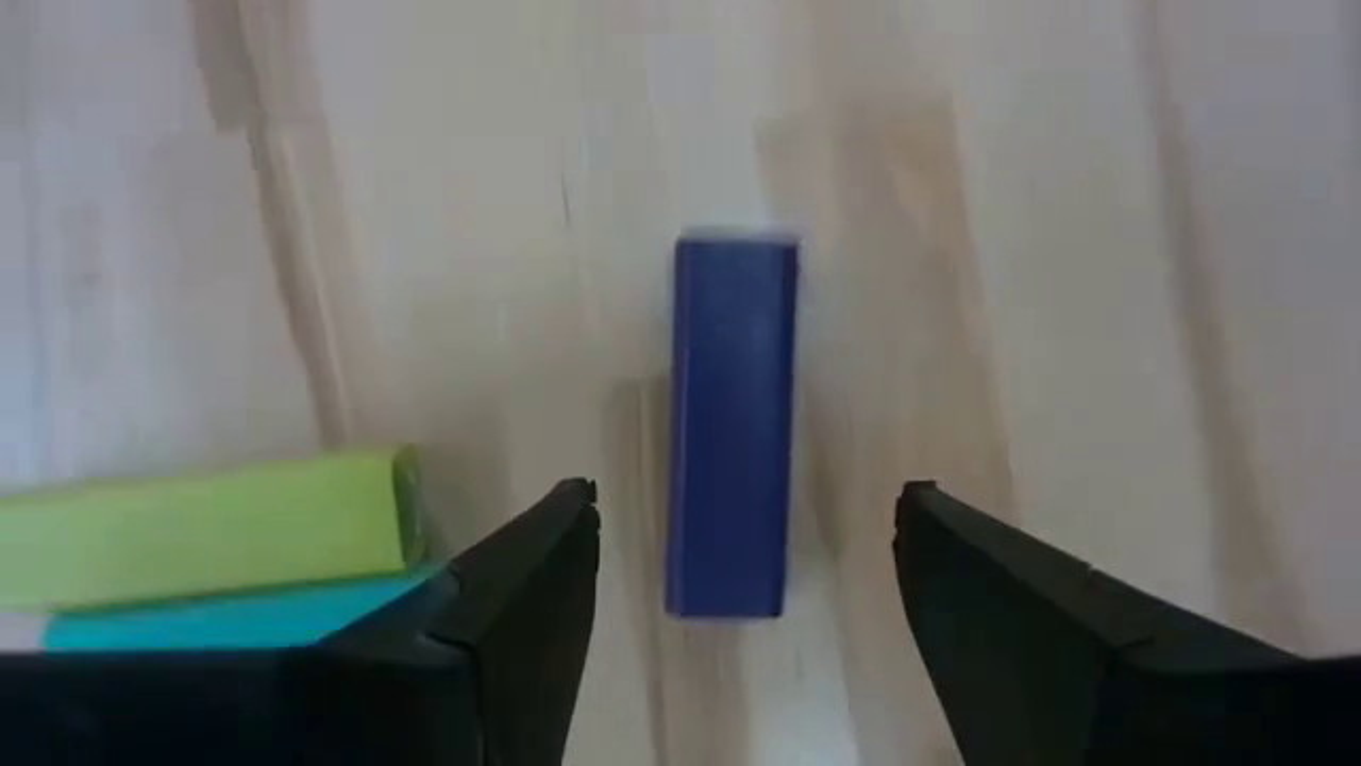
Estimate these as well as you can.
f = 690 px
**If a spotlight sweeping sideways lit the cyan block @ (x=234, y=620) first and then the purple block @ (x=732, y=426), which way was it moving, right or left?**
right

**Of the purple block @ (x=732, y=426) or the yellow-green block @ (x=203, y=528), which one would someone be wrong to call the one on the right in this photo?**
the yellow-green block

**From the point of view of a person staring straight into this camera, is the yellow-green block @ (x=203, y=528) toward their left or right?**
right

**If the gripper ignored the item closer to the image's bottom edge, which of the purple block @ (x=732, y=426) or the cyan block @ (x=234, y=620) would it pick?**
the purple block

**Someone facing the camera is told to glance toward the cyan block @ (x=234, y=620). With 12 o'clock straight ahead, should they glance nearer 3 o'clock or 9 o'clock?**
3 o'clock

